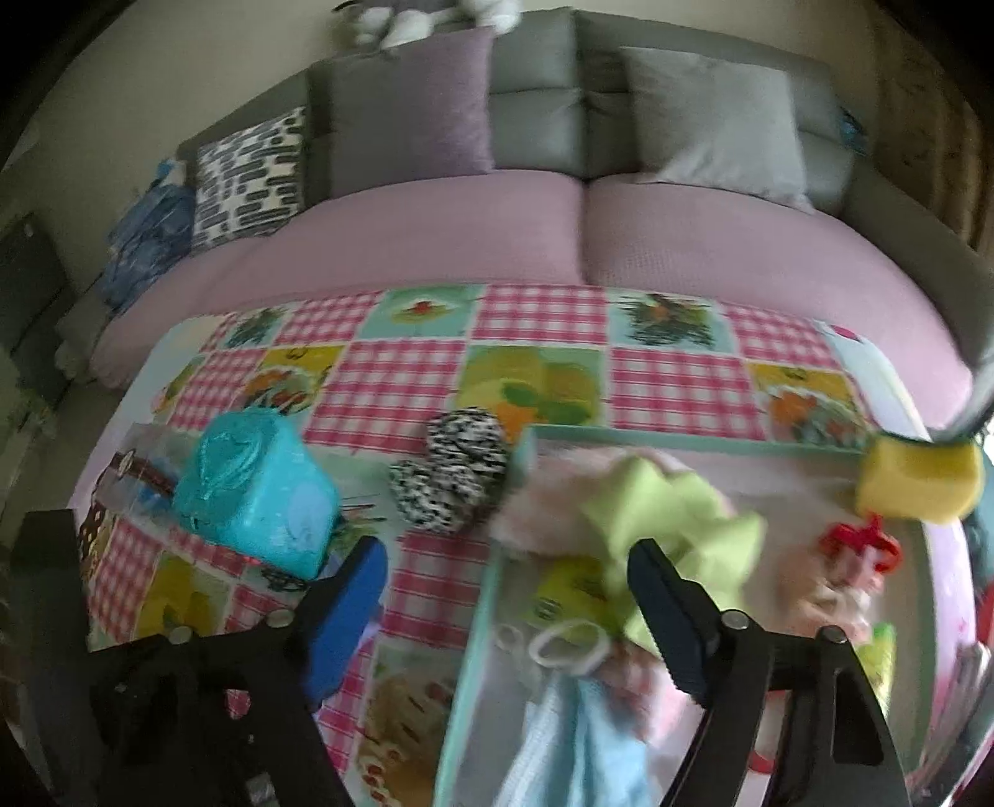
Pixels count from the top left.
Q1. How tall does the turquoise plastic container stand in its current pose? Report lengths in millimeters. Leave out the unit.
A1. 89

